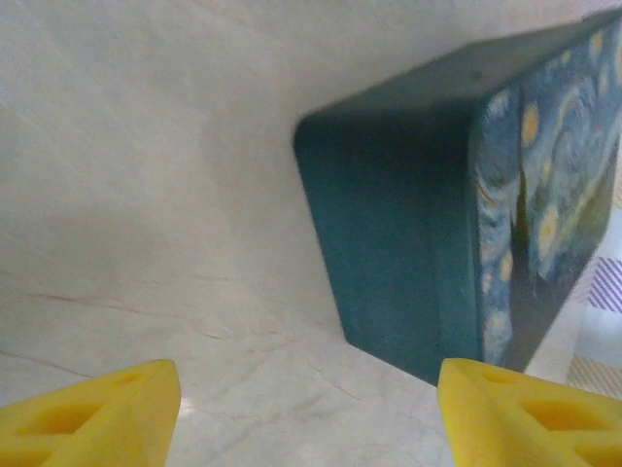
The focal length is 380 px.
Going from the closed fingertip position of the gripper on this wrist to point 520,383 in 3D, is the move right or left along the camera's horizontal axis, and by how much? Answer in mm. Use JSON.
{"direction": "right", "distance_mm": 42}

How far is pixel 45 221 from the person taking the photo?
0.338 feet

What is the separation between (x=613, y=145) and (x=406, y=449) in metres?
0.235

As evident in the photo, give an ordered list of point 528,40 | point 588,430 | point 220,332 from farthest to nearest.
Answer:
point 528,40, point 220,332, point 588,430

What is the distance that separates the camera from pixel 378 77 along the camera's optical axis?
183mm

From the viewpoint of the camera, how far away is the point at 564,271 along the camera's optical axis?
0.183 meters

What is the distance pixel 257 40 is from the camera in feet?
0.447

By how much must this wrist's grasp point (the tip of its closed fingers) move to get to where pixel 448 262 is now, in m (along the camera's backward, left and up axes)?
(-0.028, -0.044, 0.027)

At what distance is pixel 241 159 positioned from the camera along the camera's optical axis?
5.54 inches

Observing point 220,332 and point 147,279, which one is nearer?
point 147,279

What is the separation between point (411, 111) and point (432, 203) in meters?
0.028

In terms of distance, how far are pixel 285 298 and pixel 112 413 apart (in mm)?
104

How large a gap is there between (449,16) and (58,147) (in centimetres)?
21.0

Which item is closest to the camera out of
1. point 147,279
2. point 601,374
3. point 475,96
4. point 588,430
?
point 588,430

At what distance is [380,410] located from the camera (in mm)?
238

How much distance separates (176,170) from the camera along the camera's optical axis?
4.92 inches

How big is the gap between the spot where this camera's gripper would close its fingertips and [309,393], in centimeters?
10.6

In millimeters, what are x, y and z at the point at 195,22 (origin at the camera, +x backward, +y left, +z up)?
(-121, 35, 68)

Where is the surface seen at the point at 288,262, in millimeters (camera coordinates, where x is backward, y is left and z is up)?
(-165, 7, -12)

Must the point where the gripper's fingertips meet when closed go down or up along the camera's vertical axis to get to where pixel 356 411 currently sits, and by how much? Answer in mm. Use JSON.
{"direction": "down", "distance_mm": 67}

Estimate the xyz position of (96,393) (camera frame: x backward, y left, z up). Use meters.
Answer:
(-0.073, 0.040, -0.031)

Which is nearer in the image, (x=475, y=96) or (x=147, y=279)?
(x=475, y=96)

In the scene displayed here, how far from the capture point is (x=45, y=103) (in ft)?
0.323

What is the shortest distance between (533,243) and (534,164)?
32 millimetres

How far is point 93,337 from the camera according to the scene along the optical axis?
0.383 ft

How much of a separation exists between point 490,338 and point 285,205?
91mm

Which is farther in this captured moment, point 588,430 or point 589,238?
point 589,238
